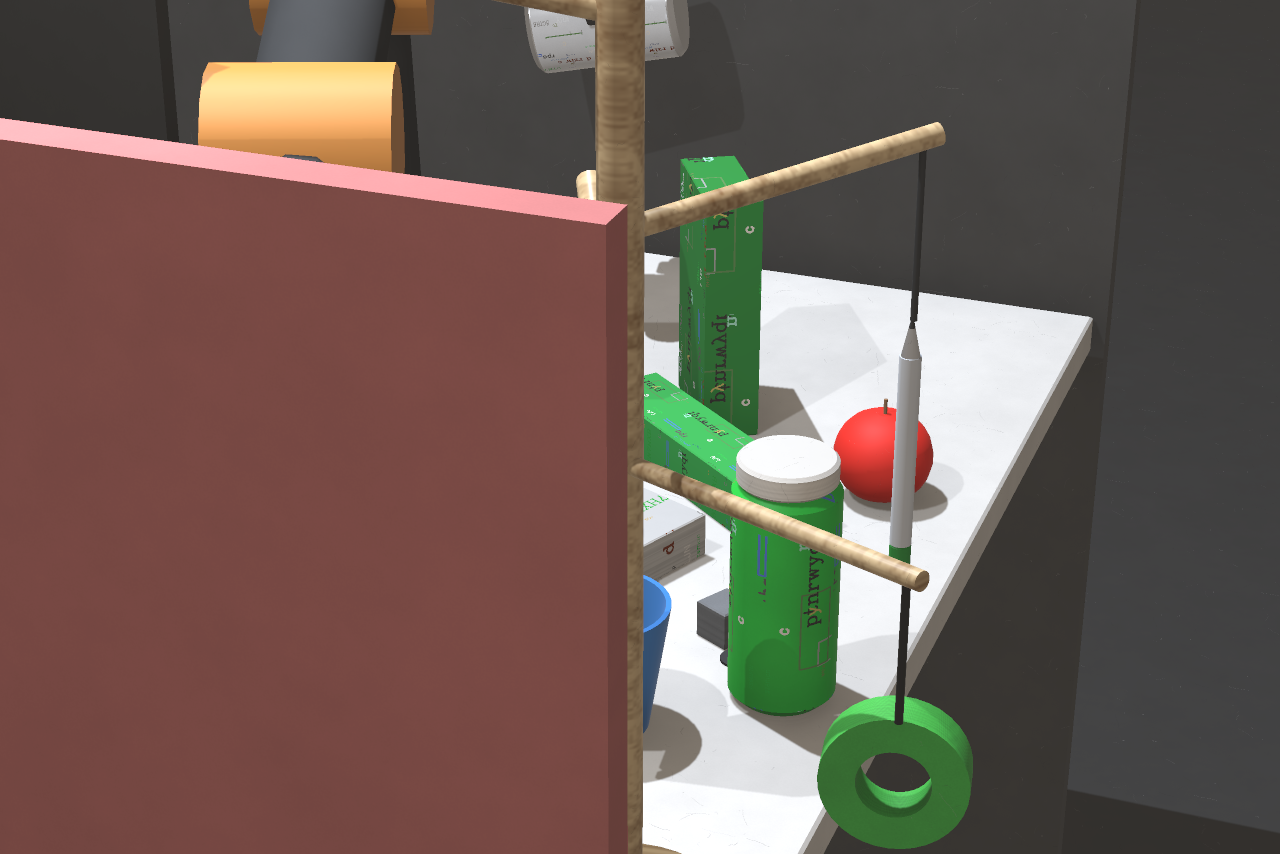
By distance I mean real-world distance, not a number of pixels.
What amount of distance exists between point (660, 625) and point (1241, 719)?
4.379 ft

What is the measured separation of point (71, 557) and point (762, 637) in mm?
492

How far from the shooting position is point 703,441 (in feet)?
5.275

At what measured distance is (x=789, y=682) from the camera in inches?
53.71

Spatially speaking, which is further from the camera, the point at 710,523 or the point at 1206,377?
the point at 1206,377

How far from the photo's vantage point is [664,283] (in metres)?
1.945

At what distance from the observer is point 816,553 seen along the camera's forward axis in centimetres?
133.3

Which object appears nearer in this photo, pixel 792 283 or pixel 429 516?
pixel 429 516

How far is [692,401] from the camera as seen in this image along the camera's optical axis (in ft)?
5.454

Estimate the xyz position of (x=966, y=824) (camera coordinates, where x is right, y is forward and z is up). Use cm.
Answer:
(28.2, 212.9, -34.3)

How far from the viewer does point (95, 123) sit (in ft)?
4.155

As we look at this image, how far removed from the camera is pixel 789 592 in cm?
133.9

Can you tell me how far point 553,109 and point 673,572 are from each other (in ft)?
1.908

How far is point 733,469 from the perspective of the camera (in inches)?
61.88

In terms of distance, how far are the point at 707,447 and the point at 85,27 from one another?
0.527 metres

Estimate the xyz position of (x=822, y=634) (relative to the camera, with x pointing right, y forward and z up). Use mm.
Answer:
(101, 1359, -114)

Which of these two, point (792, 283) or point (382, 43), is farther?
point (792, 283)
